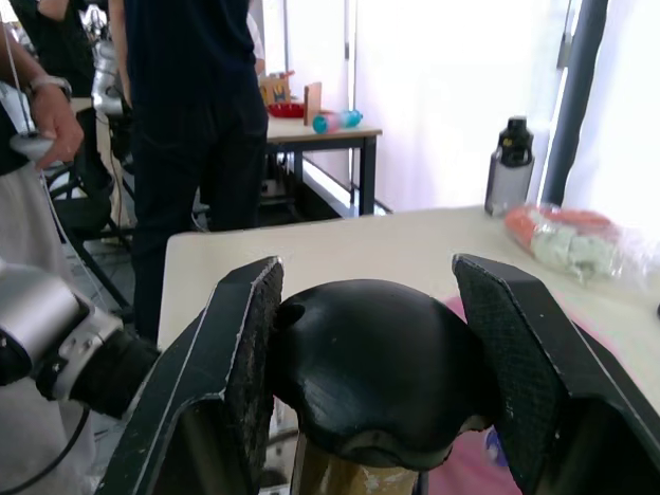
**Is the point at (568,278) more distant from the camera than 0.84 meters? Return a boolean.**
False

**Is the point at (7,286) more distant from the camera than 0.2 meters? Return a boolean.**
True

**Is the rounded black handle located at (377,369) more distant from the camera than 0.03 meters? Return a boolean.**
True

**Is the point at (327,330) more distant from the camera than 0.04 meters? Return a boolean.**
True

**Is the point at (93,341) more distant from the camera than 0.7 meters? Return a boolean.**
False

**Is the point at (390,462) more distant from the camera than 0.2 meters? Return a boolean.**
False

